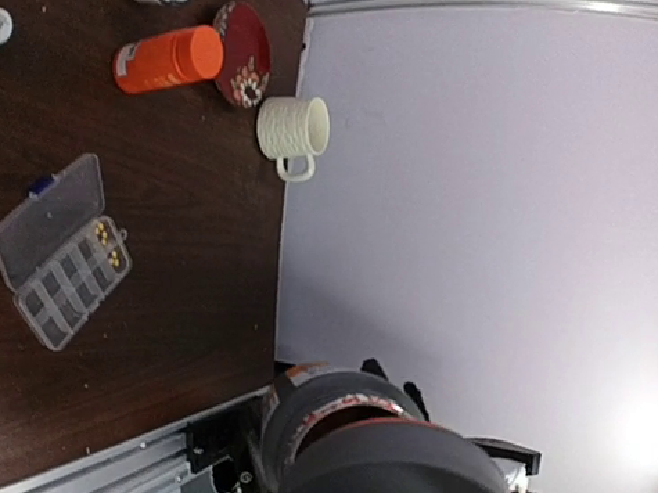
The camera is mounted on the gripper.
Q1. Determine the distance from the point at (644, 13) to the point at (57, 49). (Unit: mm) Just the number.
A1. 912

Q2. Determine the distance from the point at (304, 87) to the point at (540, 10). (Unit: mm) Just the number.
A2. 480

Q3. Determine the distance from the point at (571, 373) to the point at (445, 148). (Unit: mm) Just the number.
A3. 439

Q4. distance from camera to the point at (118, 46) (mm)? Just the number.
A4. 427

Q5. What's the depth to the point at (304, 87) (mm)? Just the number.
A5. 889

Q6. Estimate how far from the lens the point at (644, 13) is. (Unit: mm) Just the number.
A6. 654

Q7. i need the depth for the point at (57, 49)
(Unit: mm) Just the number.
A7. 358

